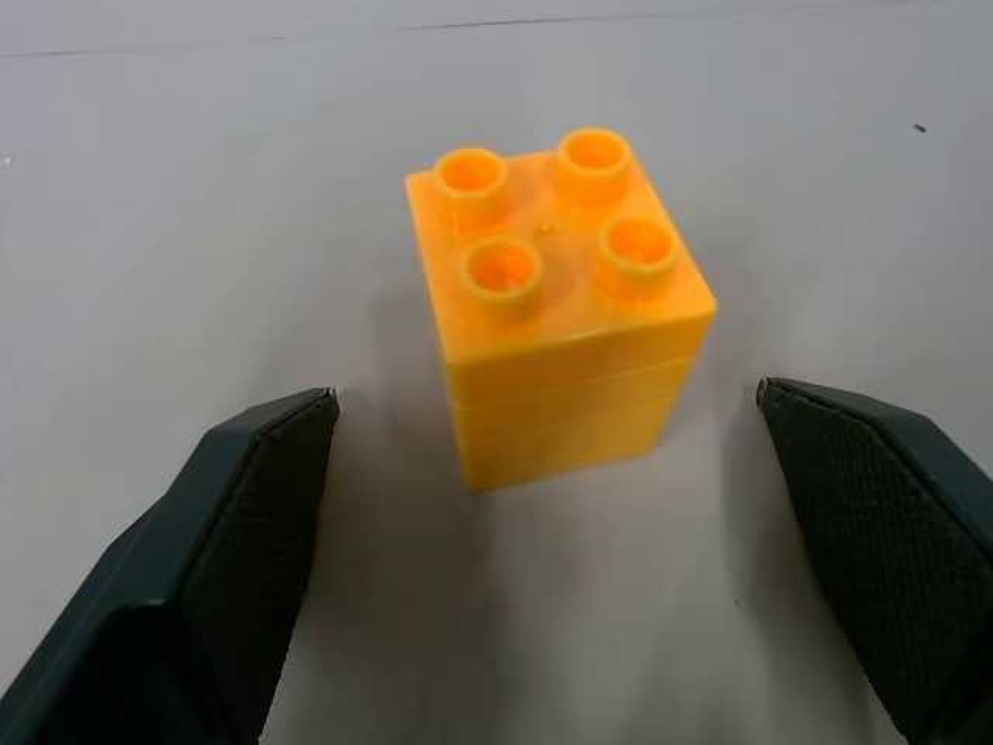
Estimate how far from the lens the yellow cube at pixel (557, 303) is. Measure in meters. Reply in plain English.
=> The camera is separated from the yellow cube at pixel (557, 303) by 0.074 m.
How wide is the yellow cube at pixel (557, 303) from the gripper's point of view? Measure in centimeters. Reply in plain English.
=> The span of the yellow cube at pixel (557, 303) from edge to edge is 3.3 cm.
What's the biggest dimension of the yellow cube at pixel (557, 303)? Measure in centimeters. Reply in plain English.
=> The maximum extent of the yellow cube at pixel (557, 303) is roughly 4.8 cm.
